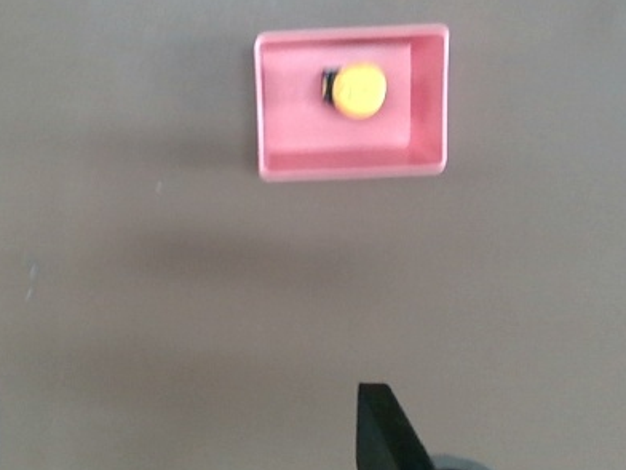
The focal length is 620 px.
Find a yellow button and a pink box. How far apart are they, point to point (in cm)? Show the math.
Yellow button: at (355, 87), depth ≈ 44.3 cm
Pink box: at (305, 139), depth ≈ 54.0 cm
Offset in the image plane ≈ 4.0 cm
Depth offset = 54.0 - 44.3 = 9.7 cm
Total distance = √(offset in the image plane² + depth offset²) = √(4.0² + 9.7²) = 10.5 cm
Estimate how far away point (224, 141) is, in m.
0.543
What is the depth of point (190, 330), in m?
0.578
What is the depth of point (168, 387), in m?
0.590
